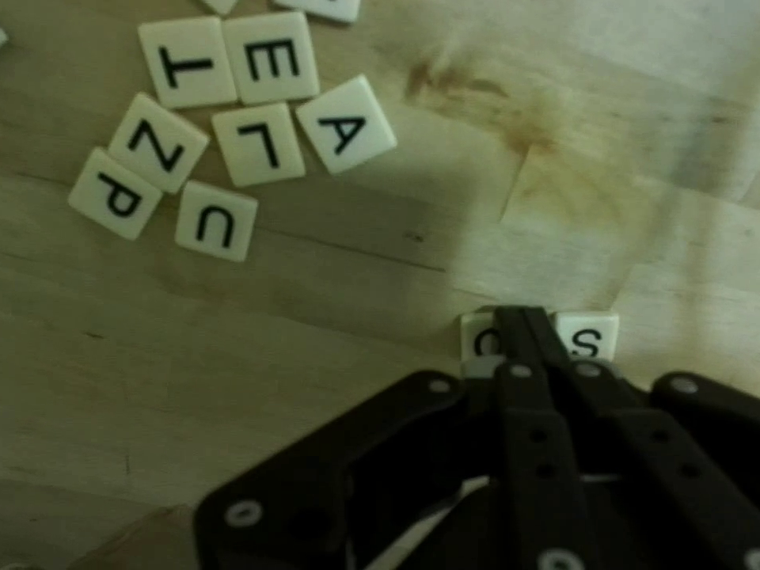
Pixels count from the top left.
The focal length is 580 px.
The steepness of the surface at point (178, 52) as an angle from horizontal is 2 deg.
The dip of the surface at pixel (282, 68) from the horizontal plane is 1 deg.
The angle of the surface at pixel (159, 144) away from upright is 89 deg.
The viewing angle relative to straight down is 30 deg.
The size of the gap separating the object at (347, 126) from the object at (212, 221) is 2.2 centimeters.
